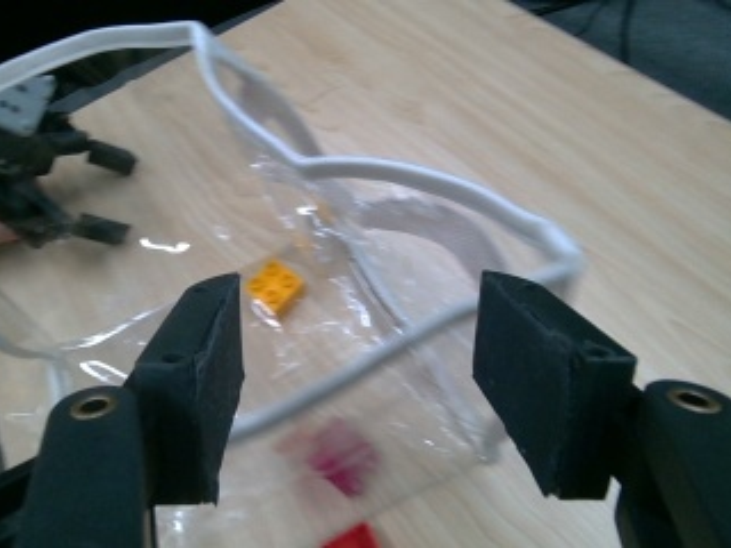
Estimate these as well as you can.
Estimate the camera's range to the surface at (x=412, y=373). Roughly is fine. The depth of the surface at (x=412, y=373) is 34 centimetres.
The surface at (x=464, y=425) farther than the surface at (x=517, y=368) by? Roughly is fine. The difference in camera distance, the surface at (x=464, y=425) minus the surface at (x=517, y=368), is 23 centimetres.
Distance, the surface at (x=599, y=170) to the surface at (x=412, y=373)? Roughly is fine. The distance of the surface at (x=599, y=170) from the surface at (x=412, y=373) is about 23 centimetres.
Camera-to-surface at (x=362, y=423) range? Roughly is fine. The depth of the surface at (x=362, y=423) is 32 centimetres.
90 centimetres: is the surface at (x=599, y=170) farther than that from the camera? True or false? false
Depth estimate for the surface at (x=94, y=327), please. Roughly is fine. Relative to the camera, the surface at (x=94, y=327) sits at a depth of 36 centimetres.
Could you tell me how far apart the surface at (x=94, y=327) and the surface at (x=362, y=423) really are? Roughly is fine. The distance from the surface at (x=94, y=327) to the surface at (x=362, y=423) is 21 centimetres.
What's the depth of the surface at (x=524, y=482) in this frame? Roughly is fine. The distance between the camera and the surface at (x=524, y=482) comes out to 30 centimetres.
